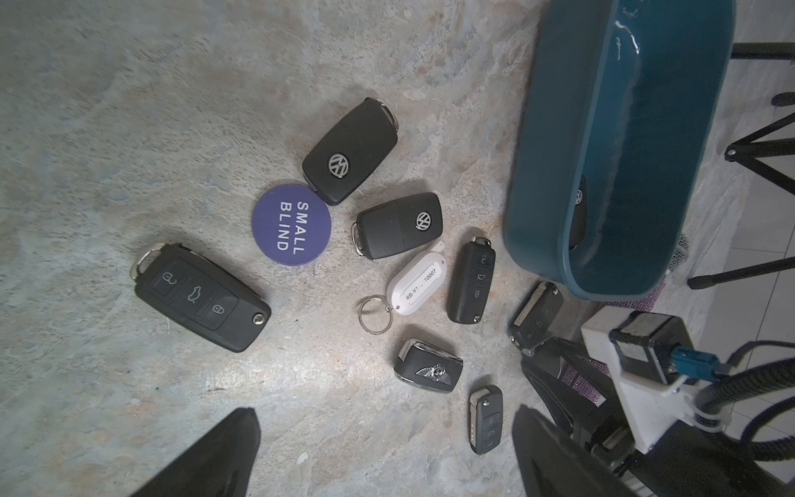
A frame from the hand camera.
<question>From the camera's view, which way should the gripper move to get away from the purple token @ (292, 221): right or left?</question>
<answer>right</answer>
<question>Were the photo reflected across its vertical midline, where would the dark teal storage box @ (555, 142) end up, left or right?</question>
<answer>left</answer>
